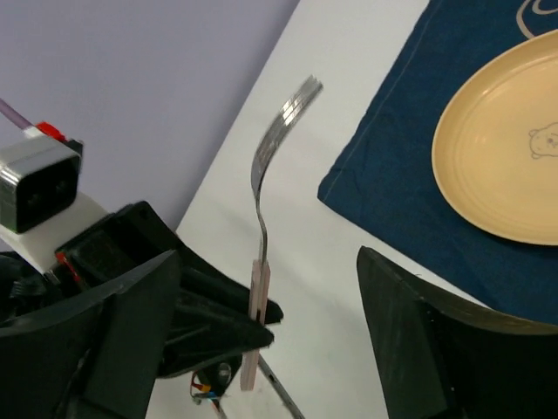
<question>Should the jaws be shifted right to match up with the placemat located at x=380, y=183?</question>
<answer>Yes</answer>
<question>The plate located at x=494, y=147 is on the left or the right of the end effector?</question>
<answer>right</answer>
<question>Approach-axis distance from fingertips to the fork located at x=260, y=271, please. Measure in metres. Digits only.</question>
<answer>0.022</answer>
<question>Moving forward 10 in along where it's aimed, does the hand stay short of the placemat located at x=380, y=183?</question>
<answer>No</answer>
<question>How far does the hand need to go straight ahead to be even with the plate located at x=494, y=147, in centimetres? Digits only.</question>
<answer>17.5</answer>
